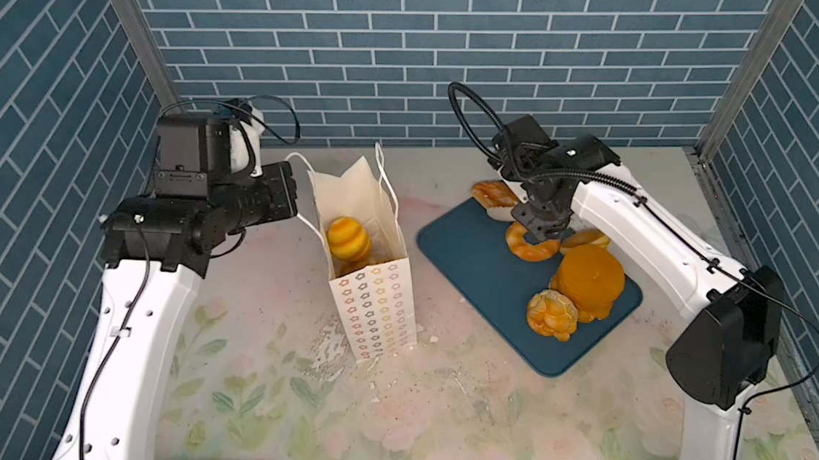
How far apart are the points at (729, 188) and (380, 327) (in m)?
0.871
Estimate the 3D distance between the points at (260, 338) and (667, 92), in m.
0.973
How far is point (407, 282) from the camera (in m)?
0.774
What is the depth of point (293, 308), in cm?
98.7
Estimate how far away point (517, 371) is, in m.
0.910
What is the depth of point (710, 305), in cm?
48.9
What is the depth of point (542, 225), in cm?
78.5
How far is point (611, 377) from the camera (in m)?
0.901
